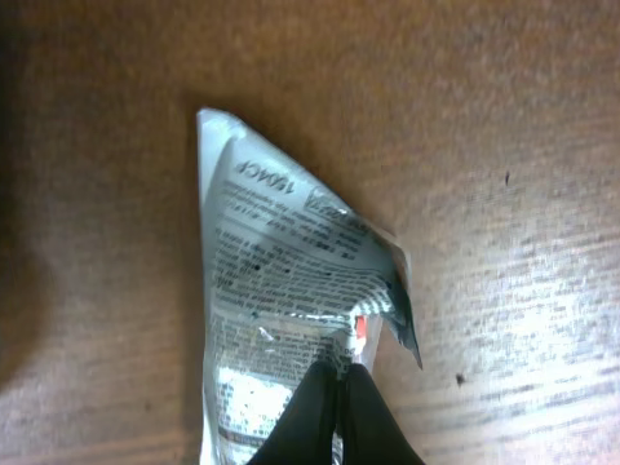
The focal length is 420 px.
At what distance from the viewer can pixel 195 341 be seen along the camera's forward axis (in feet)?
0.410

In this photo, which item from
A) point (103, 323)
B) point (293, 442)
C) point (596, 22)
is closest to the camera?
point (293, 442)

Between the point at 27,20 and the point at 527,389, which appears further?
the point at 527,389

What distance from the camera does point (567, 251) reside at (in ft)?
0.382

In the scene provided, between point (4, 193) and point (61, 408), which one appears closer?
point (4, 193)

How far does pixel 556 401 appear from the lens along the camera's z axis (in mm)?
135

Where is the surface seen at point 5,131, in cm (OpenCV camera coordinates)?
(-7.3, -2.4, 10.5)

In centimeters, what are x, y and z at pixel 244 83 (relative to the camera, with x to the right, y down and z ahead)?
(-1.5, -3.6, 10.1)

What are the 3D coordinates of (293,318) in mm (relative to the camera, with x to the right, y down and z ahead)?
(-4, 23, 114)

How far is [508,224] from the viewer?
11.3 centimetres

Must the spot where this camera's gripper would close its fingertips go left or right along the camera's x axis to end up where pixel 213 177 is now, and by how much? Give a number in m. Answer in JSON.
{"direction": "left", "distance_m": 0.030}

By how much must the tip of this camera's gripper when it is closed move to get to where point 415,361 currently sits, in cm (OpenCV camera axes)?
(2.7, 0.6, 3.4)

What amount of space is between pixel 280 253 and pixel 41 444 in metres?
0.102

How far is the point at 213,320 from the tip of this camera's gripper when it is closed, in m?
0.042

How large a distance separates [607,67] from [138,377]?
15.5 cm

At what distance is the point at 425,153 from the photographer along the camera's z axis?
0.350 ft

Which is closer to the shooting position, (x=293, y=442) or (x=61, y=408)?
(x=293, y=442)

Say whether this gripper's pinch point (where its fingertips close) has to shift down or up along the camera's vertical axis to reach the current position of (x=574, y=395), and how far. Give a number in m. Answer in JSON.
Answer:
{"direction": "down", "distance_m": 0.021}

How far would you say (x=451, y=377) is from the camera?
13.1 cm

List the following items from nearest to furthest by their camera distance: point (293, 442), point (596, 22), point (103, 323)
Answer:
point (293, 442) < point (596, 22) < point (103, 323)

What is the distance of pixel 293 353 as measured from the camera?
11.7 cm

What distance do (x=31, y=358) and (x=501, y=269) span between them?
0.139 m

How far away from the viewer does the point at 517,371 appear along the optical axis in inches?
5.15

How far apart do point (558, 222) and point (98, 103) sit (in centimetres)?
12.4

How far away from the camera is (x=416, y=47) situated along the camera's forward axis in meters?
0.098

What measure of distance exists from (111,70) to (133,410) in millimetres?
99
